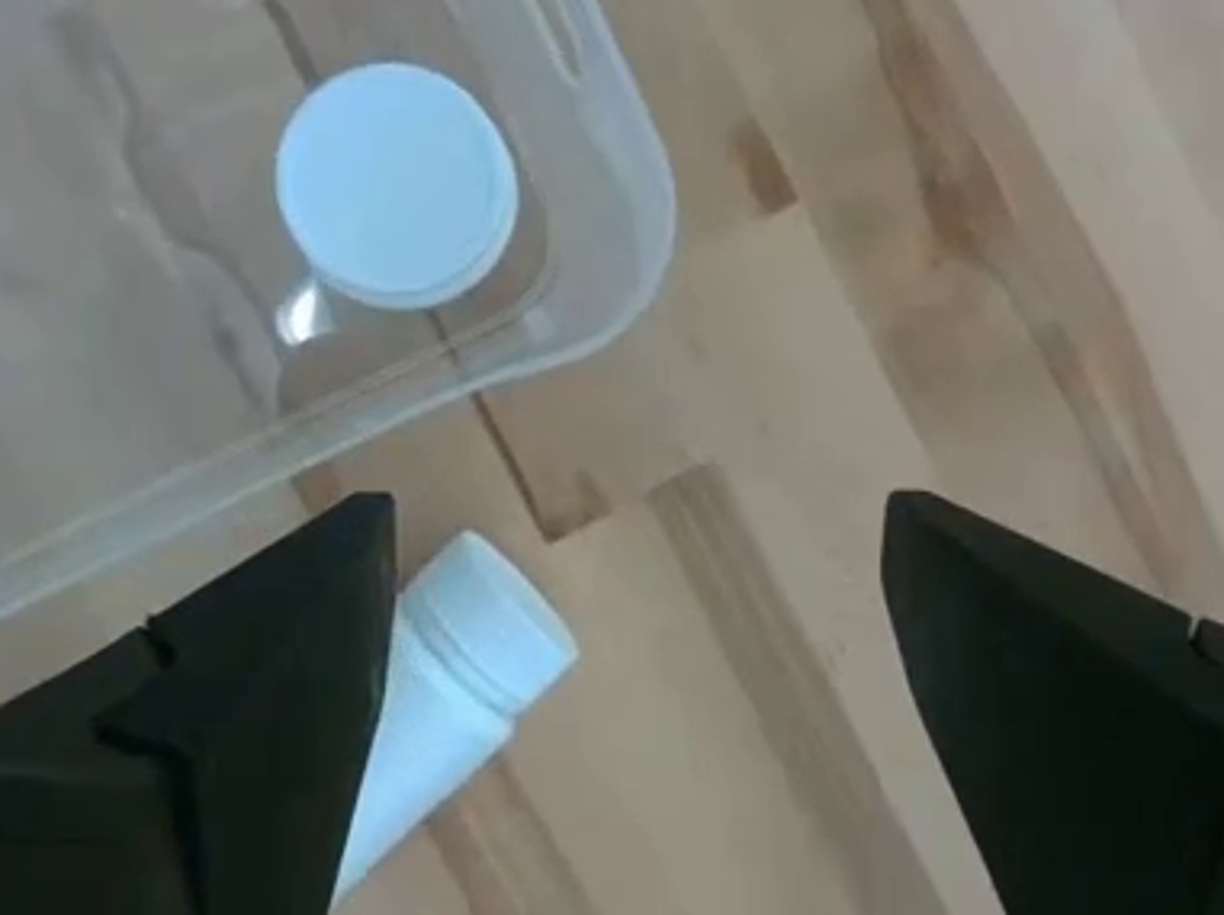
On a centred gripper, which side is a bumper pad against the white cap at (396, 162) least needed, left or right?
right

Which of the white cap at (396, 162) or the bottle at (483, 653) survives longer if the picture is cropped downward from its top?
the bottle

